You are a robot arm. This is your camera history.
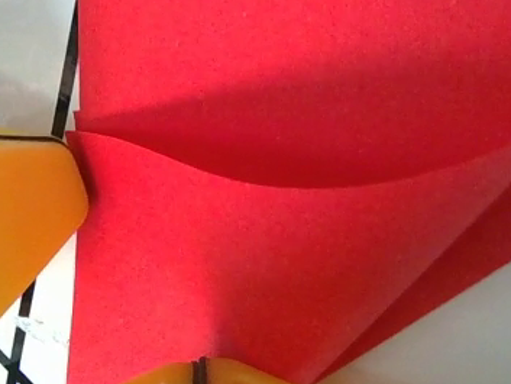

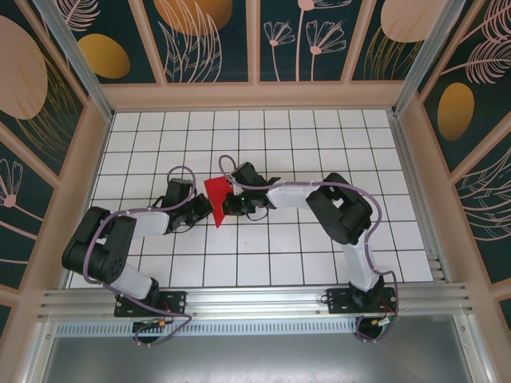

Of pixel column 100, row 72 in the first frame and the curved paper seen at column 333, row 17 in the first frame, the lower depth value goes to the curved paper seen at column 333, row 17 in the first frame.
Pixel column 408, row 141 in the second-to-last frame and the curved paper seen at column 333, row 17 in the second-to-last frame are 20 millimetres apart.
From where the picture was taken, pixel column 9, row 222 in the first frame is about 90 millimetres away.
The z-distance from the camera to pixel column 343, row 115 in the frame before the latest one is 81 millimetres.
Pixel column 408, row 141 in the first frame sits 77 millimetres from the camera.
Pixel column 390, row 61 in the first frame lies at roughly 76 millimetres from the camera.
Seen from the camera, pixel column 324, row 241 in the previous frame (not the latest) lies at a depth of 84 millimetres.
